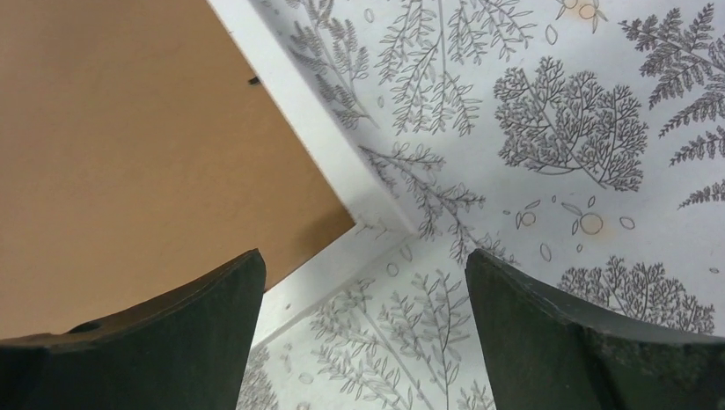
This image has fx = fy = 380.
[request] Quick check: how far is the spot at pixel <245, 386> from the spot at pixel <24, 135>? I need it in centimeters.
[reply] 20.5 centimeters
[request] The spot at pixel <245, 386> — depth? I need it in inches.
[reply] 8.0 inches
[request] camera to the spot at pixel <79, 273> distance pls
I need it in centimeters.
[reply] 21.4 centimeters
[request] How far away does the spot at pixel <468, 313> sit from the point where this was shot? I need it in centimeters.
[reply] 17.4 centimeters
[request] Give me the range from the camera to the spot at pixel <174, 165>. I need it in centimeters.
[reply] 20.1 centimeters
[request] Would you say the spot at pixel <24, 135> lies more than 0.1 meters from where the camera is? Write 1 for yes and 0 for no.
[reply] 1
